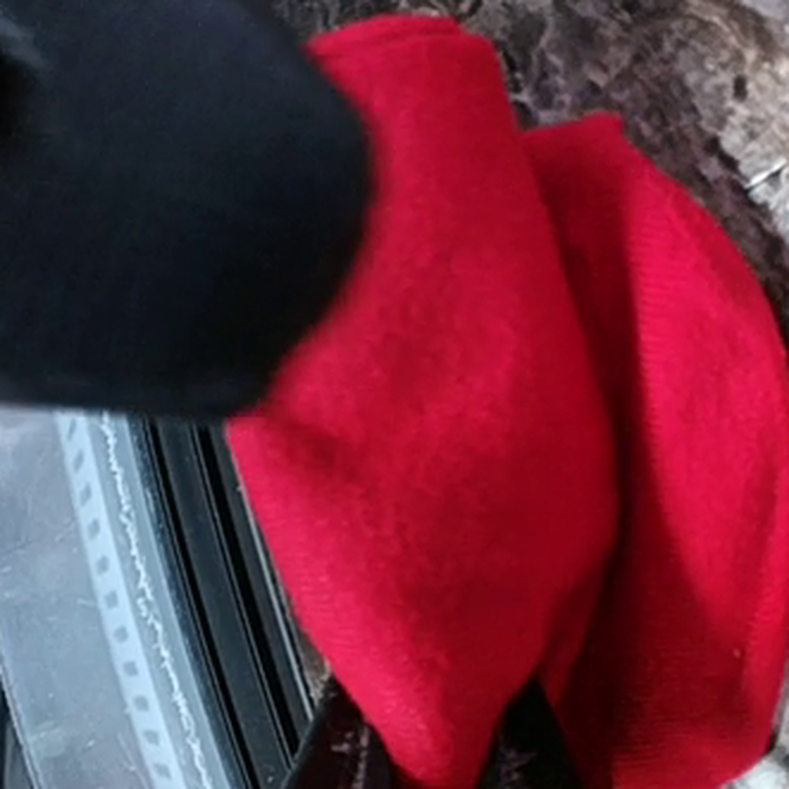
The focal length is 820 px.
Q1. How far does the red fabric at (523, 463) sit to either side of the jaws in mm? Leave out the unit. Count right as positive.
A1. 7

